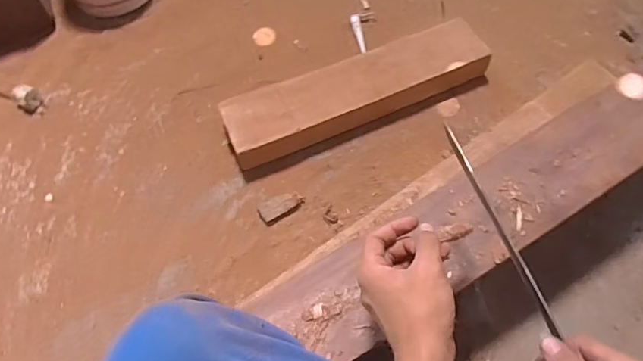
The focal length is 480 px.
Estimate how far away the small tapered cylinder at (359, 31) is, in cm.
92.0
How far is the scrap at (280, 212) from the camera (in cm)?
76.7
